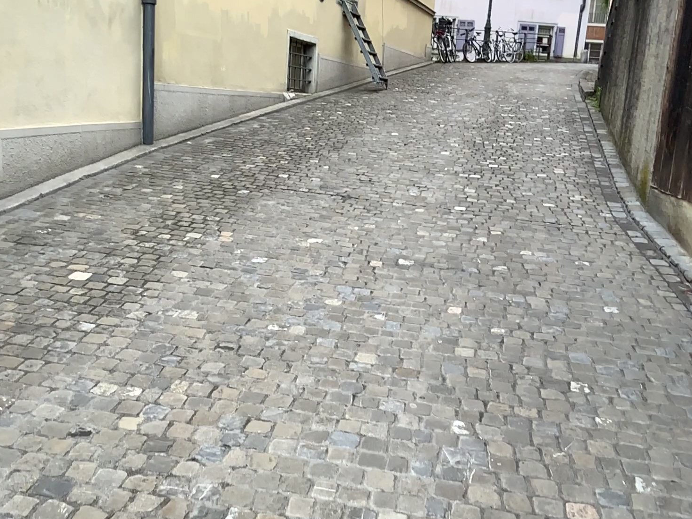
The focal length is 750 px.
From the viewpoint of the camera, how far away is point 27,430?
262cm

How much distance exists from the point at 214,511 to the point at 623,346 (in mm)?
2312

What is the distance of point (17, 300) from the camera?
369 cm

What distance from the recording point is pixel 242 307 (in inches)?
151

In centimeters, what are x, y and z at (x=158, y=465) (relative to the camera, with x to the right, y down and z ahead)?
(-63, 69, 249)

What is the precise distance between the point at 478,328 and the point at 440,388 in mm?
721

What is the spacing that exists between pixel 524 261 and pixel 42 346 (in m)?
2.97

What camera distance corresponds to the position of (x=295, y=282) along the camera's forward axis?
13.9 ft

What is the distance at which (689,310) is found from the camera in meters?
4.30

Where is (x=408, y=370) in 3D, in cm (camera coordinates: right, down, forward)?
(27, 49, 331)

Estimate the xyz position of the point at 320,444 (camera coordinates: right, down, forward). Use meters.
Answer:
(-0.09, 0.67, 2.70)

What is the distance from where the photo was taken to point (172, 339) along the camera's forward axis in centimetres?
342

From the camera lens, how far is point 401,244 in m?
5.01

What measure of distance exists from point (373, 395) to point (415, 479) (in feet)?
1.87

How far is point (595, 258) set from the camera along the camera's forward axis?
5048 mm

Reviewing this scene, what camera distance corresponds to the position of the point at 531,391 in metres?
3.21

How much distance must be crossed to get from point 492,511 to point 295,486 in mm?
638
